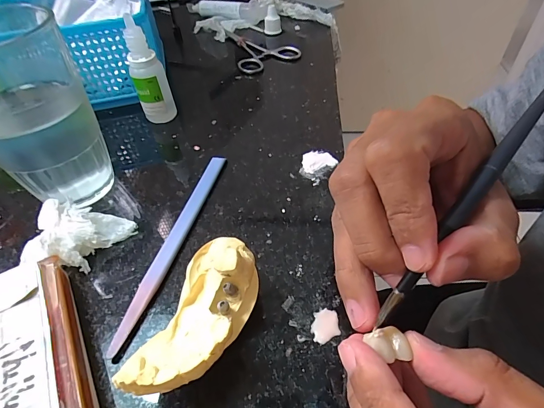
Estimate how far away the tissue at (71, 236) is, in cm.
17.8
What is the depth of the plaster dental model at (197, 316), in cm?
13.5
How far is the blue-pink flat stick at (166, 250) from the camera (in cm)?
18.3
